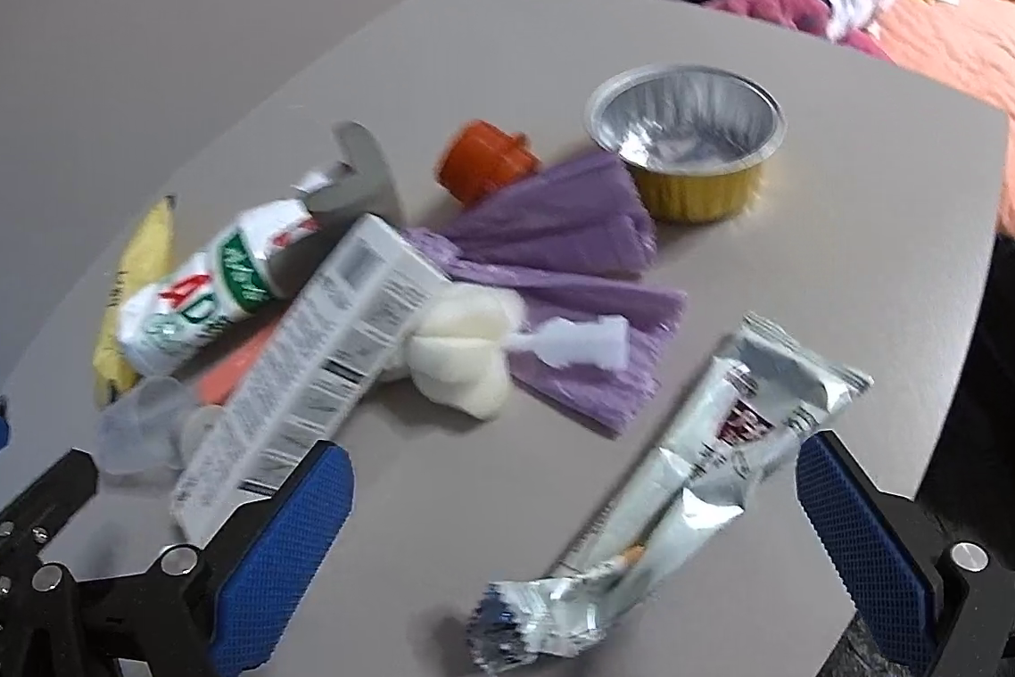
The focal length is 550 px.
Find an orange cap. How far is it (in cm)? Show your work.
Pixel: (482, 159)
Edges: (437, 181), (525, 135)
Size in the image = √((525 - 437)² + (181 - 135)²) = 99 px
Actual size ≈ 4.3 cm
Distance from the camera = focal length × actual size / size in the image = 550 × 4.3 / 99 = 23.9 cm
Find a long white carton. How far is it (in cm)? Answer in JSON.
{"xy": [303, 367], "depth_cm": 16.1}
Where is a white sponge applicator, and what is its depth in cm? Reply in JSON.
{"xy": [474, 350], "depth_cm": 18.4}
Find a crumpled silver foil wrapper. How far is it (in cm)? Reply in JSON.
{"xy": [687, 492], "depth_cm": 15.5}
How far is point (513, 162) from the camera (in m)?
0.22
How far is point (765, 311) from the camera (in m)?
0.20
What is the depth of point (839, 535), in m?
0.09
